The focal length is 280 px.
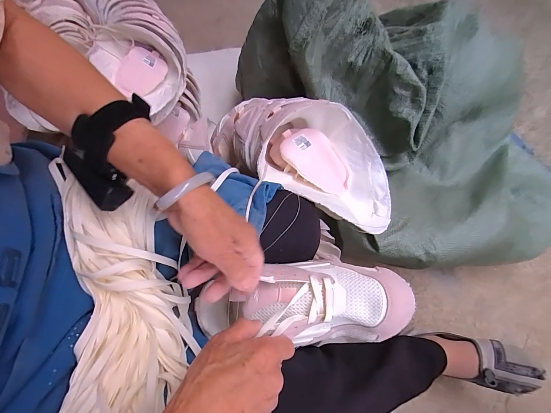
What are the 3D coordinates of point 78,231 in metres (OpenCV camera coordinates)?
(-0.204, 0.026, 0.287)

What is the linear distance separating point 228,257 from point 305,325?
4.90 inches

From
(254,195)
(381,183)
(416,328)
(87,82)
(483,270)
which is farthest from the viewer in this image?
(483,270)

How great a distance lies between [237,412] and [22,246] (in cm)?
22.0

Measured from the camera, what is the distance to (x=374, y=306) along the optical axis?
0.300 metres

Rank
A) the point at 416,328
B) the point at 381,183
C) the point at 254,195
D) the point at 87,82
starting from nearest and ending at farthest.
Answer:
1. the point at 87,82
2. the point at 254,195
3. the point at 381,183
4. the point at 416,328

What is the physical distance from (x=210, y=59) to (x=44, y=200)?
0.848 m

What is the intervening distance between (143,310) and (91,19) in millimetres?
742

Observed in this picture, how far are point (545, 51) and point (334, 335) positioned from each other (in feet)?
4.644

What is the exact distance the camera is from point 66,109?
235mm

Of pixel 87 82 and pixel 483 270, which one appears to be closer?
pixel 87 82

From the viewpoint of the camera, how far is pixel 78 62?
0.241 m

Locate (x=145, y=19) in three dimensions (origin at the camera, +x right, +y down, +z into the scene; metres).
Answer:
(-0.290, -0.419, 0.622)

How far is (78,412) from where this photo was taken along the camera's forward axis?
0.766 ft

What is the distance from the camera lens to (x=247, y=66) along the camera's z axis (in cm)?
64.2

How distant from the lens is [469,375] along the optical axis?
0.508 metres

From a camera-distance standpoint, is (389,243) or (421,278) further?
(421,278)

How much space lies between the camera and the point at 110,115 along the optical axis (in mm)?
240

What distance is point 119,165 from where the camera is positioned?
24.8 cm

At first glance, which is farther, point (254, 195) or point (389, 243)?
point (389, 243)

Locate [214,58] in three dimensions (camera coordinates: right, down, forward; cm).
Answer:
(-21.2, -51.3, 96.0)

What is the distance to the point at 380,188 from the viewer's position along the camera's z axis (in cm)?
42.3

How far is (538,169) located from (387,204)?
609 millimetres
